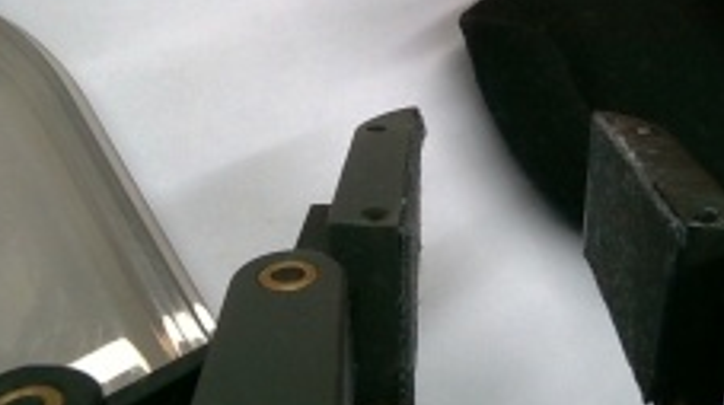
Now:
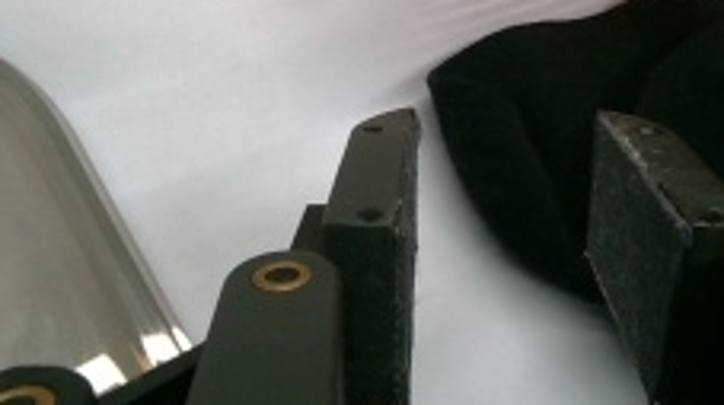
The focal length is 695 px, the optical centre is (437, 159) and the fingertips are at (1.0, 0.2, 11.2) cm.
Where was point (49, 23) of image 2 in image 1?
out of view
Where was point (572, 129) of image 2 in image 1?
[614, 75]
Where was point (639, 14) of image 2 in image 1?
out of view
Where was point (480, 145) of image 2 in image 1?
[521, 92]
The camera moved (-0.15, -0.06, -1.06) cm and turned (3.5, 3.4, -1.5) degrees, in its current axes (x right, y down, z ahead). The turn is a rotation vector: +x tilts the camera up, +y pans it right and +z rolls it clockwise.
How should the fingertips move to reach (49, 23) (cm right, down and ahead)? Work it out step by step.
Same point in image 1: out of view, so can't triangulate
Depth by eye ≈ 15.0 cm
Right of the camera = (x - centre x) · depth / focal length = (49 - 437) · 15.0 / 695 = -8.4 cm
Down from the camera = (y - centre y) · depth / focal length = (23 - 159) · 15.0 / 695 = -2.9 cm
Offset = (right, down, depth) - fingertips = (-8.4, -2.9, 15.0) - (1.0, 0.2, 11.2) = (-9.4, -3.1, 3.8) cm
Would closing now pinch that exact spot? no
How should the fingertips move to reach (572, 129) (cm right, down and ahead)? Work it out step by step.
Same point in image 1: (614, 75)
Lens distortion: small
Corrected for the turn = (614, 75) rotated by (-3.5, -3.4, 1.5) degrees = (571, 123)
Parallax in y = 123 - 129 = -6 px, too small to triangulate
Depth by eye ≈ 17.3 cm
Right of the camera = (x - centre x) · depth / focal length = (572 - 437) · 17.3 / 695 = 3.4 cm
Down from the camera = (y - centre y) · depth / focal length = (129 - 159) · 17.3 / 695 = -0.7 cm
Offset = (right, down, depth) - fingertips = (3.4, -0.7, 17.3) - (1.0, 0.2, 11.2) = (2.4, -0.9, 6.1) cm
Would closing now pinch that exact spot? no
